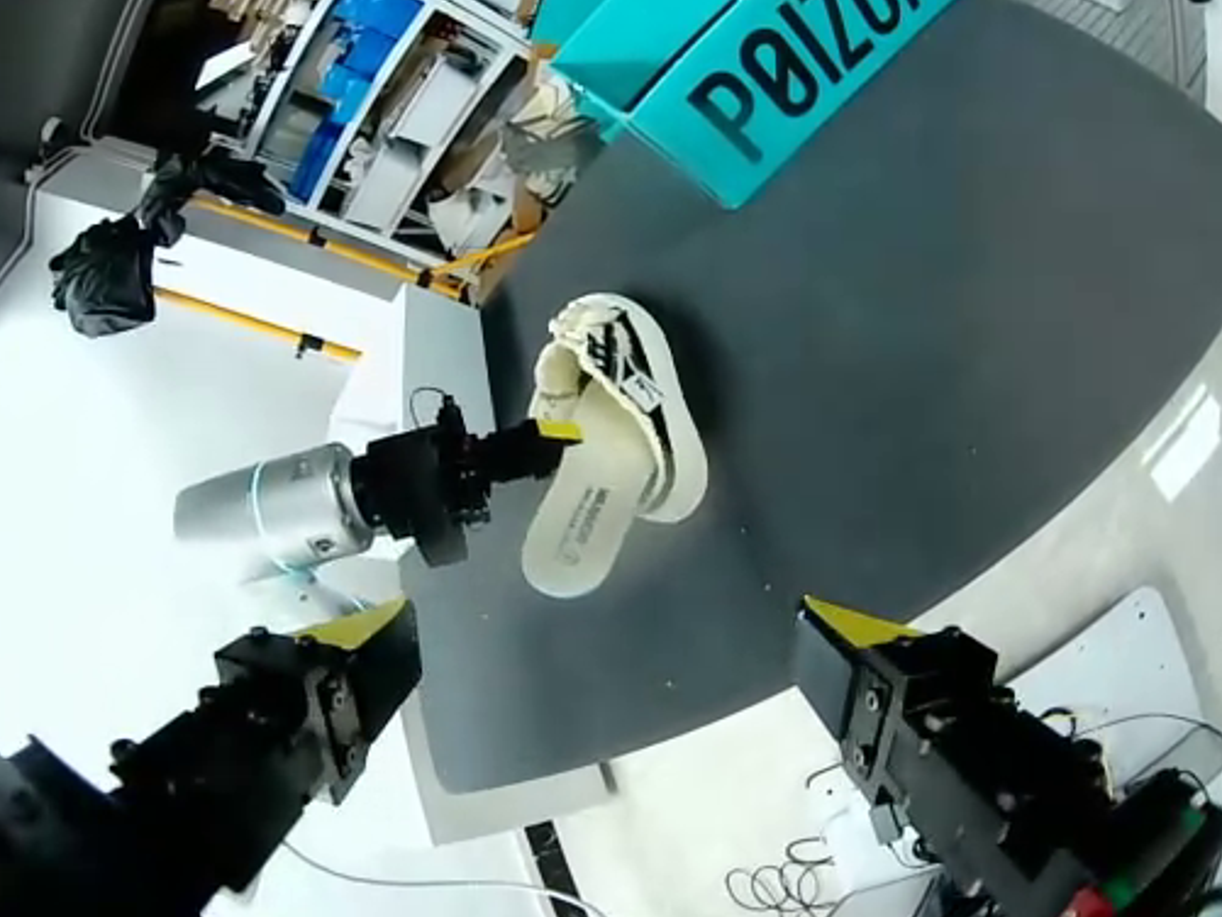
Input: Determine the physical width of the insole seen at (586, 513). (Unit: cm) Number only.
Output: 7.0
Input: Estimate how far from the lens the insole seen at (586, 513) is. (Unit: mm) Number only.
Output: 382
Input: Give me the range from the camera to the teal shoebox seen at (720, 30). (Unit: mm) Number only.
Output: 310
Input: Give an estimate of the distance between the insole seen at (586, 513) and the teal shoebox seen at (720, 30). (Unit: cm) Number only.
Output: 40.0
